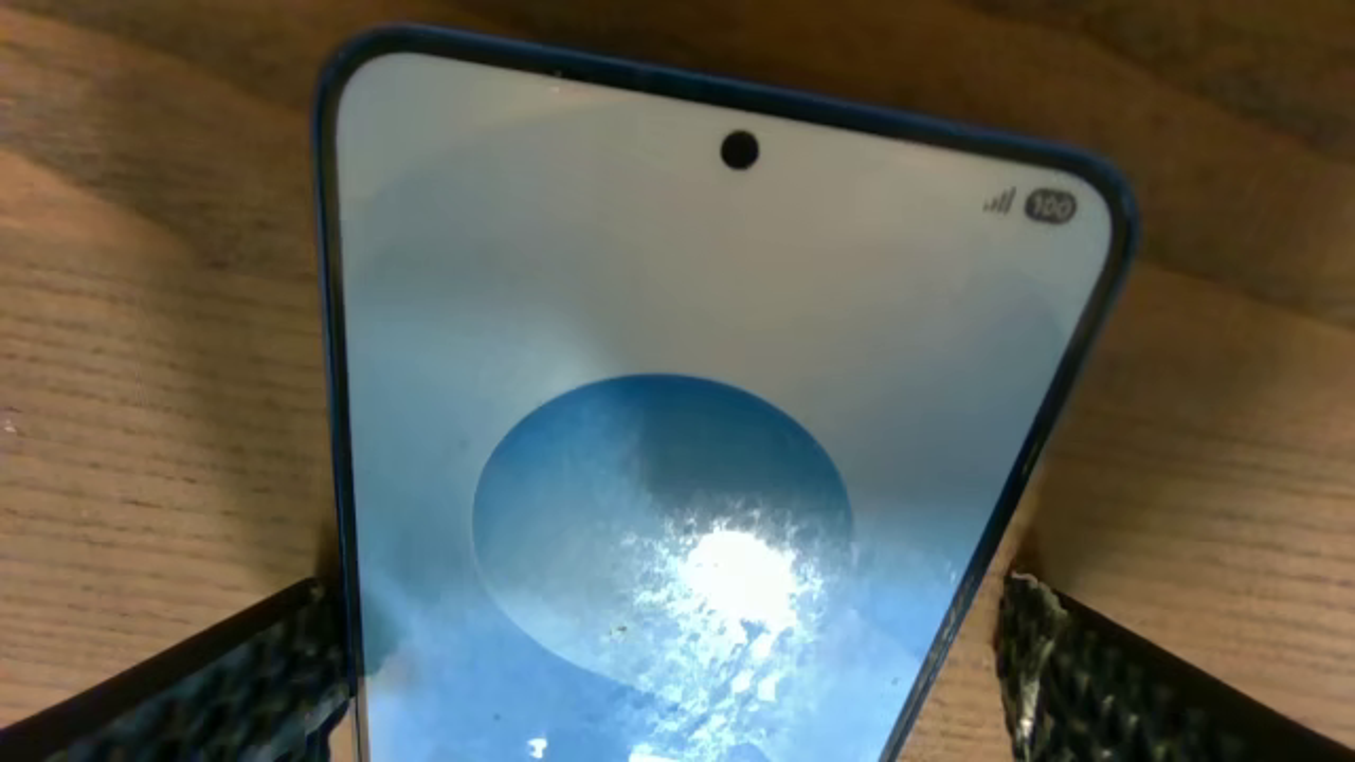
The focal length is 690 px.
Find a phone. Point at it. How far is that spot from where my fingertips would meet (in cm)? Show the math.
Where the fingertips would meet: at (676, 625), depth ≈ 9.5 cm
Phone: at (716, 299), depth ≈ 6.6 cm
Ahead = object depth - fingertip depth = 6.6 - 9.5 = -2.9 cm
Right of the fingertips ≈ 0.4 cm
Down from the fingertips ≈ -4.2 cm
Distance = sqrt(ahead^2 + right^2 + down^2) = sqrt((-2.9)^2 + 0.4^2 + (-4.2)^2) = 5.1 cm
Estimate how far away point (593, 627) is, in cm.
8.4
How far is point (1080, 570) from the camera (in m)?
0.092
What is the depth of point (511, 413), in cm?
7.2
